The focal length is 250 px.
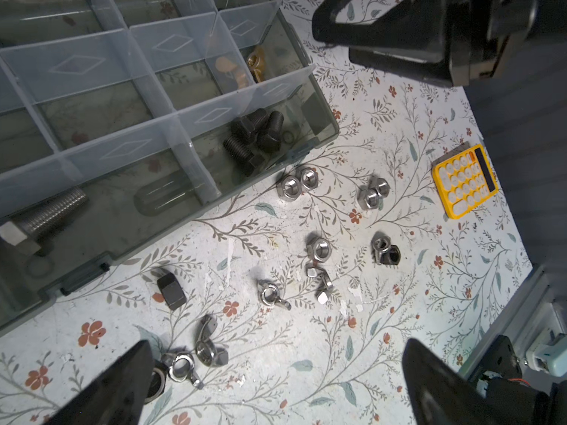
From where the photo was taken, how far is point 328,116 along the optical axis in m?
0.263

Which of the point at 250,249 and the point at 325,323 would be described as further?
the point at 325,323

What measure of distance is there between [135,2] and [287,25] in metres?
0.144

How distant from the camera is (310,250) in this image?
0.899 feet

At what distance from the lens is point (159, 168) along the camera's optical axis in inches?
8.70

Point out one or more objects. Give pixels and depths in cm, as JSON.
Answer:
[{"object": "worktop", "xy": [307, 374], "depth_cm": 25.7}]

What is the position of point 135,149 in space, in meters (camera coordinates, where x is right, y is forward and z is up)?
(-0.113, 0.188, 0.044)

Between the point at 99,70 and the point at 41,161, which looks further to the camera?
the point at 99,70

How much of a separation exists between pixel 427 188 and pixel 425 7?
31.7 centimetres

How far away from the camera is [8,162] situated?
17.5 centimetres

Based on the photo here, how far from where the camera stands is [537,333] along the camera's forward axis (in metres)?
0.471

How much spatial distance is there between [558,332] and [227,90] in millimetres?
726

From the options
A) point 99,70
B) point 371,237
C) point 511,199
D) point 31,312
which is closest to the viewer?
point 31,312

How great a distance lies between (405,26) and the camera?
0.128 metres

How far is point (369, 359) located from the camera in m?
0.295

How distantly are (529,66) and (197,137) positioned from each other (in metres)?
0.572

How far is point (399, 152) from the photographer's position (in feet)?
1.234

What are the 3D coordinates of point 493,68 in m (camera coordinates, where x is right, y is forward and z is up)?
(0.111, 0.136, 0.072)
